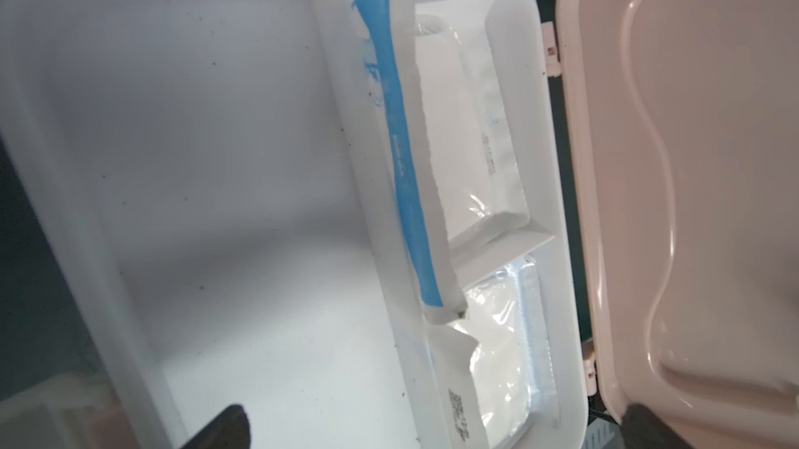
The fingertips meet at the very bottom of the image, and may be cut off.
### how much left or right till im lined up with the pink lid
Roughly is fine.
Estimate: 140 millimetres to the right.

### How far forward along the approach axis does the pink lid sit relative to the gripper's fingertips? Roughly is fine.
102 millimetres.

